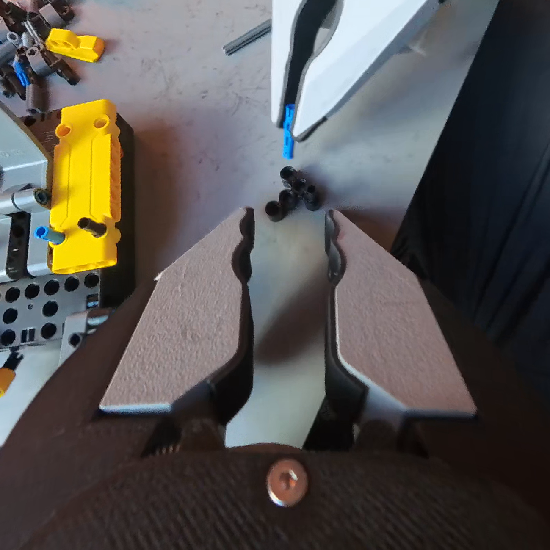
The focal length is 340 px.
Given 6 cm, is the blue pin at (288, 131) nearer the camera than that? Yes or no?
No

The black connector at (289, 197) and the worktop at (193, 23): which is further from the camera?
The worktop

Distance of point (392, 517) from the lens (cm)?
4.9 cm

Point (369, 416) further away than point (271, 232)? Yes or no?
No

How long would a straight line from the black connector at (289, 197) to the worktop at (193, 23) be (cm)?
12.7 cm

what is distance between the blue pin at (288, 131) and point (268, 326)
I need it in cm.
8.3 cm

